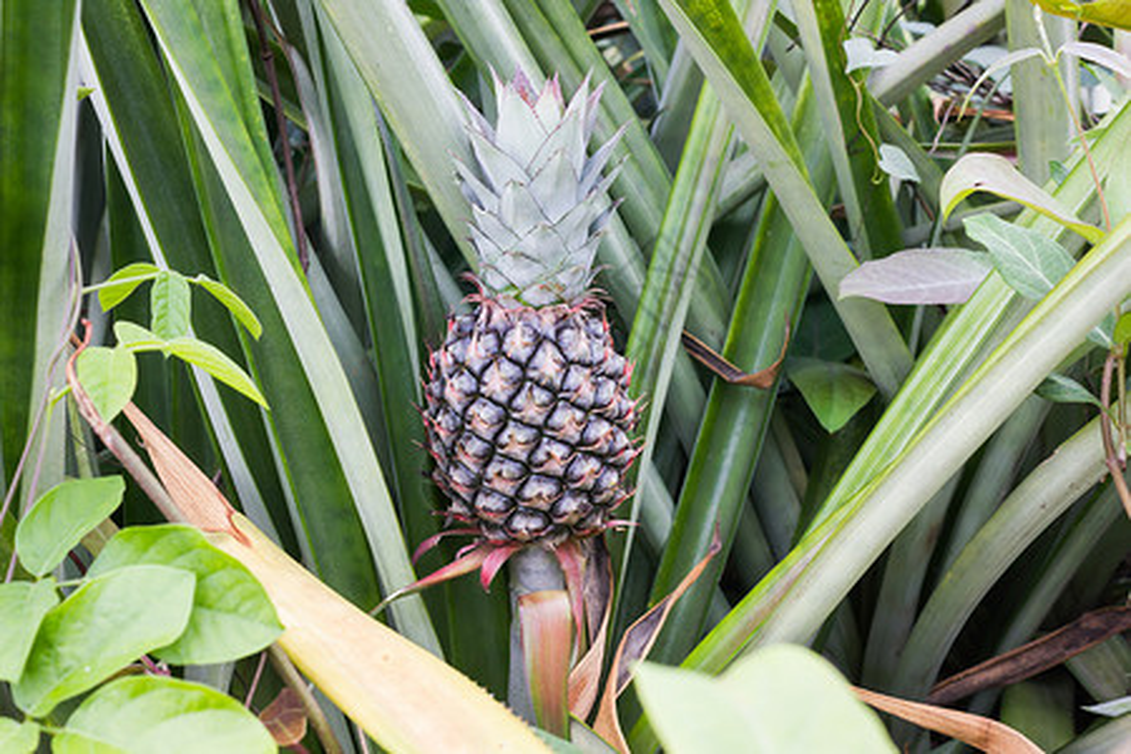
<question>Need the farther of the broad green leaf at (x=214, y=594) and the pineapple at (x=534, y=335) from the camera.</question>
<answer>Seen from the camera, of the broad green leaf at (x=214, y=594) and the pineapple at (x=534, y=335) the further one is the pineapple.</answer>
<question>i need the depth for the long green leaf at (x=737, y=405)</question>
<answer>The long green leaf at (x=737, y=405) lies at roughly 98.9 centimetres from the camera.</answer>
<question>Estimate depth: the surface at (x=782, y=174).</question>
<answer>Looking through the camera, the surface at (x=782, y=174) is about 91.8 centimetres away.</answer>
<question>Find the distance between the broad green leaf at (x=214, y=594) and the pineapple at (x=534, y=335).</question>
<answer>Straight-line distance, the broad green leaf at (x=214, y=594) to the pineapple at (x=534, y=335): 28.3 centimetres.</answer>
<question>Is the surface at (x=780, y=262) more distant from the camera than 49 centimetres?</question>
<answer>yes</answer>
